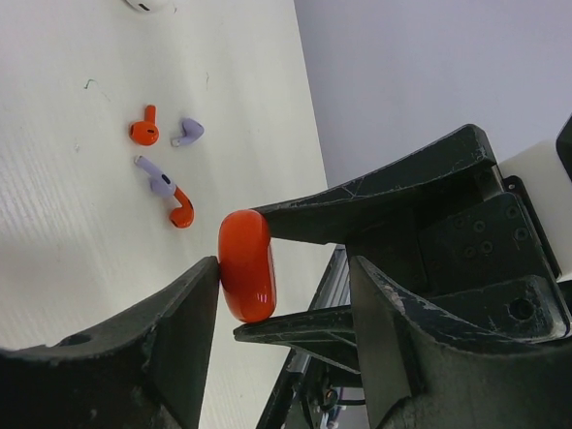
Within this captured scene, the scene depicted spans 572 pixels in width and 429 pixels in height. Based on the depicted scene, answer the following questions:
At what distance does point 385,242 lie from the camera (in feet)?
0.66

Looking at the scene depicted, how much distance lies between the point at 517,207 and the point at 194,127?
0.22m

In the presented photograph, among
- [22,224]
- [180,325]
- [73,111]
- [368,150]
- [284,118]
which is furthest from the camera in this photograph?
[368,150]

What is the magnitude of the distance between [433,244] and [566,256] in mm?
52

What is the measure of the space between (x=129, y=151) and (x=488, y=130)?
621mm

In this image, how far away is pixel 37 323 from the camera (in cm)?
16.3

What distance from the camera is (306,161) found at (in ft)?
1.97

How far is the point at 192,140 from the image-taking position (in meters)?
0.28

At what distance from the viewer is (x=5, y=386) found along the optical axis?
0.04 meters

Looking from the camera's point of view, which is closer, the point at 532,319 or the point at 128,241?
the point at 532,319

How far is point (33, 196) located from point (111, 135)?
0.204 ft

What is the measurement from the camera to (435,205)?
189mm

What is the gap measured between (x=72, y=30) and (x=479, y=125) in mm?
639

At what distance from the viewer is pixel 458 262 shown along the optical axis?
0.17m

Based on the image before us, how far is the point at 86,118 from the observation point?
7.89 inches

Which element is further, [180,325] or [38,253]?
[38,253]

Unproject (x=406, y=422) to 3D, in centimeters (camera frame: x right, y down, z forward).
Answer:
(2.5, 4.3, 7.7)

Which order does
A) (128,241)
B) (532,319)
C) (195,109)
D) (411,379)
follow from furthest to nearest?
1. (195,109)
2. (128,241)
3. (532,319)
4. (411,379)

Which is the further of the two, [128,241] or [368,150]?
[368,150]

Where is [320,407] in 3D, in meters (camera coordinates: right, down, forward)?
(0.045, 0.253, 0.493)

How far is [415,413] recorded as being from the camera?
72 millimetres

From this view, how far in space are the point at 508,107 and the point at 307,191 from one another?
1.220ft

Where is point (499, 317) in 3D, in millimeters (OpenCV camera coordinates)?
(79, 38, 138)
